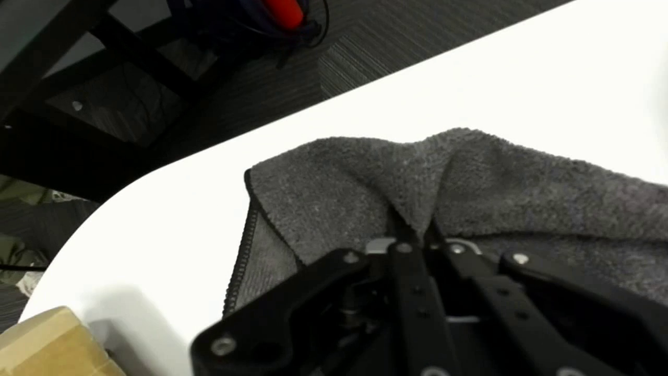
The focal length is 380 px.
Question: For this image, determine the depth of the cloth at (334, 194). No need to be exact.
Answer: Its depth is about 16 cm.

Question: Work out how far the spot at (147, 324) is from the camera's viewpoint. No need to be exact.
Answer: Depth: 21 cm.

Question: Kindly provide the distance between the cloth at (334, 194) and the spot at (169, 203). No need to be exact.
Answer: Approximately 12 cm.

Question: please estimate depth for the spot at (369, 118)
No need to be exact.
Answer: About 20 cm.

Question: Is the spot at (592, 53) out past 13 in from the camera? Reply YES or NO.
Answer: NO

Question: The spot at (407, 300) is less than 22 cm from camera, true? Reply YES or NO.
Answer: YES

